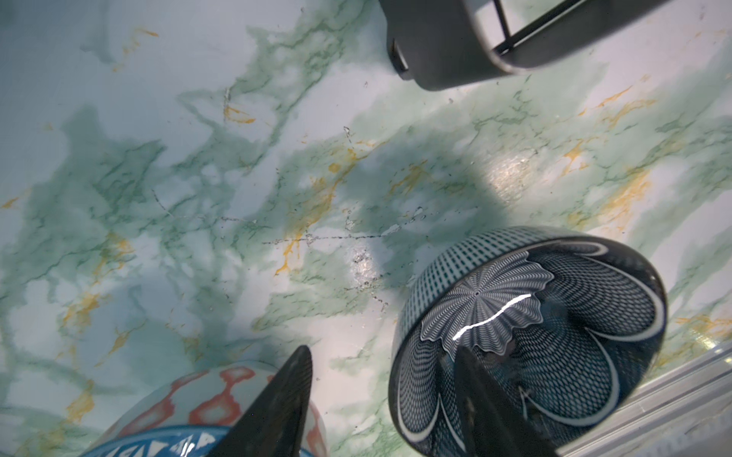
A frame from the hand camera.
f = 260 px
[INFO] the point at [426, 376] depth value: 13.1 cm
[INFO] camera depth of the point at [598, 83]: 12.7 cm
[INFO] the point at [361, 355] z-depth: 16.7 cm
